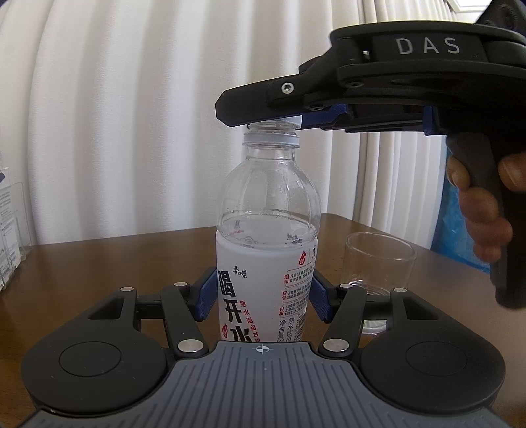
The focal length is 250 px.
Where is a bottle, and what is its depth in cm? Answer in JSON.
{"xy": [267, 223], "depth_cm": 11.7}
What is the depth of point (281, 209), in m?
0.119
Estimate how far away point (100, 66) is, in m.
0.323
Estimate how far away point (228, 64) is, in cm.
47.1
